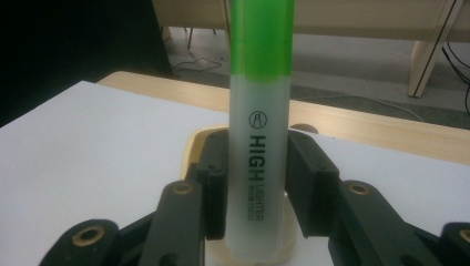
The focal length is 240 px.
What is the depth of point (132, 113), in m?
0.450
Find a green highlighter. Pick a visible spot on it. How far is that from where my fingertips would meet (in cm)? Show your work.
Where the fingertips would meet: at (253, 146), depth ≈ 11.2 cm
Green highlighter: at (262, 17), depth ≈ 8.0 cm
Ahead = object depth - fingertip depth = 8.0 - 11.2 = -3.2 cm
Right of the fingertips ≈ 0.0 cm
Down from the fingertips ≈ -4.5 cm
Total distance = sqrt(ahead^2 + right^2 + down^2) = sqrt((-3.2)^2 + 0.0^2 + (-4.5)^2) = 5.5 cm
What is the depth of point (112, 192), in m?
0.320
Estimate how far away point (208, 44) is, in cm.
238.8
